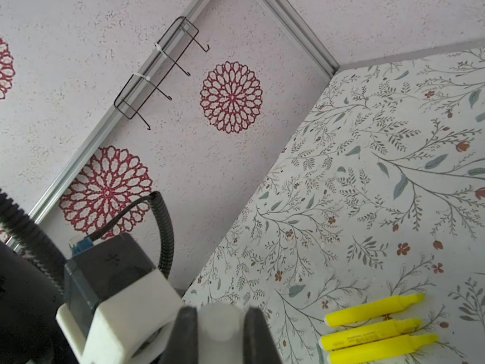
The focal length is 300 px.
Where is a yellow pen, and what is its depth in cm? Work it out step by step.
Location: (401, 345)
Endpoints: (329, 361), (437, 337)
Size in the image = √((437 - 329)² + (361 - 337)²) = 111 px
Physical size ≈ 11.8 cm
Depth = focal length · physical size / size in the image = 300 · 11.8 / 111 = 31.9 cm
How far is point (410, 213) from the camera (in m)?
0.41
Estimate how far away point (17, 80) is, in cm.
63.5
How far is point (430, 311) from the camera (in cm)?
32.3
